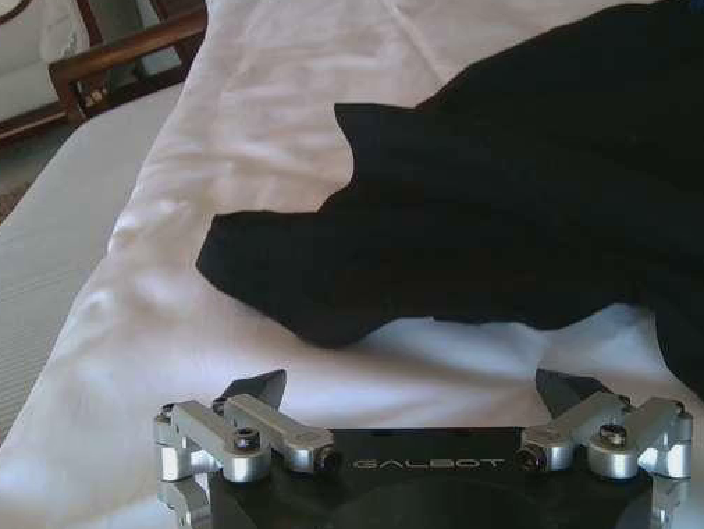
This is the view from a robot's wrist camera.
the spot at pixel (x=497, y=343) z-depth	22 centimetres.
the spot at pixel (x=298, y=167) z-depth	40 centimetres.
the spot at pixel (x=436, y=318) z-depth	22 centimetres.
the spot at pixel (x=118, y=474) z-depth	24 centimetres.
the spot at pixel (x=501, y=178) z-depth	24 centimetres.
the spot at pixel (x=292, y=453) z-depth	13 centimetres.
